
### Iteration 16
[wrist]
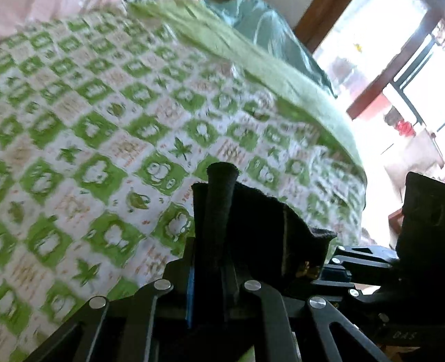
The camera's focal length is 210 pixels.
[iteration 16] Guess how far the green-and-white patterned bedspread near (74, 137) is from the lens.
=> 7.2 inches
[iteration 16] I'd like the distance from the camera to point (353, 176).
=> 14.0 inches

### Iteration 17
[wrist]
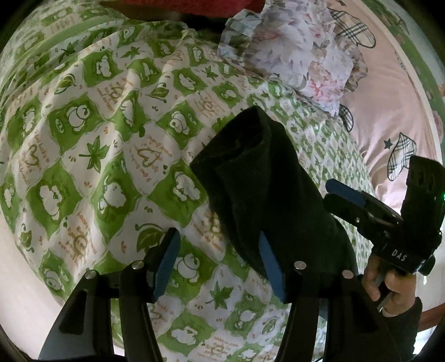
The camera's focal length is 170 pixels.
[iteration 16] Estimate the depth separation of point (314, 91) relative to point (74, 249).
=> 13.9 inches
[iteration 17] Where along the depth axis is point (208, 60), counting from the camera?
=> 7.9 inches

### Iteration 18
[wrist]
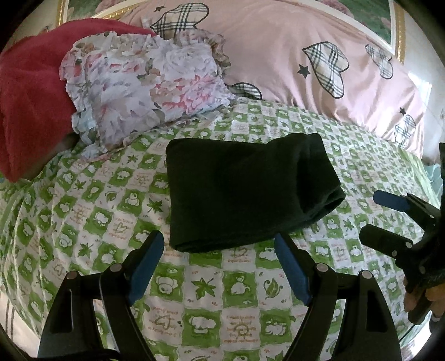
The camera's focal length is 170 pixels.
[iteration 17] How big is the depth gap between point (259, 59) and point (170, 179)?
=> 4.1 inches
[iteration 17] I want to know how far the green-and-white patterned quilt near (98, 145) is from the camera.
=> 4.0 inches
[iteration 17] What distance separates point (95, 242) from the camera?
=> 3.3 inches
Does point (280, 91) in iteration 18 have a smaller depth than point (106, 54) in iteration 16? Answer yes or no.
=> no
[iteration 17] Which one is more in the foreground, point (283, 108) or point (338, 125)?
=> point (283, 108)
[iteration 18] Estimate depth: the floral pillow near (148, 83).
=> 11.5 inches
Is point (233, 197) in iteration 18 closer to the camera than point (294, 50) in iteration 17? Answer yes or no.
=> yes
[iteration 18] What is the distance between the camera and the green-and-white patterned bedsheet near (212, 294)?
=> 6.3 inches
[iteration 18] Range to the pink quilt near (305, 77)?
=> 15.8 inches
